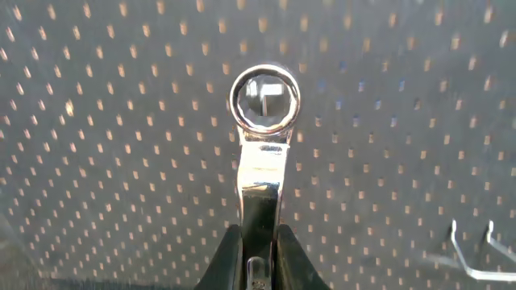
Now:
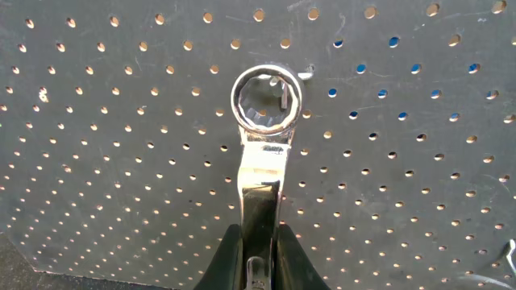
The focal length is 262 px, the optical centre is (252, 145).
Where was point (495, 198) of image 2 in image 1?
[434, 187]
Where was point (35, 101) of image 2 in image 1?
[61, 112]
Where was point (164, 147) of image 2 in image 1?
[167, 149]
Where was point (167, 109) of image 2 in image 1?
[171, 116]
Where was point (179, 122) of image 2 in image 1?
[181, 128]
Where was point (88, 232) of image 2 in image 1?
[95, 232]
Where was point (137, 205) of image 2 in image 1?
[142, 204]
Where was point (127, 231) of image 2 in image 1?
[132, 230]
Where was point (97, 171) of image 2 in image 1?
[109, 173]
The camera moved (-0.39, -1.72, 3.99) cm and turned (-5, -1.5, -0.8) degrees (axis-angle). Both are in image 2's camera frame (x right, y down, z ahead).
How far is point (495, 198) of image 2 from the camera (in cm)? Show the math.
In image 1: (434, 187)
Lens distortion: small
With the camera's turn undone = (434, 187) rotated by (5, 1.5, 0.8) degrees = (442, 167)
Shift in x = 442 − 495 = -53 px
Pixels from centre = 442 − 252 = 190 px
Depth = (focal length × move right − pixels from centre × move ahead) / shift = (262 × (-0.39) − 190 × 3.99) / (-53) = (-102.18 − 758.1) / (-53) = -860.28 / (-53) = 16.2 cm
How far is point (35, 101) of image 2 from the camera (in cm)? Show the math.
In image 1: (61, 112)
Lens distortion: small
With the camera's turn undone = (61, 112) rotated by (5, 1.5, 0.8) degrees = (69, 87)
Shift in x = 69 − 35 = 34 px
Pixels from centre = 69 − 252 = -183 px
Depth = (focal length × move right − pixels from centre × move ahead) / shift = (262 × (-0.39) − (-183) × 3.99) / 34 = (-102.18 − (-730.17)) / 34 = 627.99 / 34 = 18.5 cm
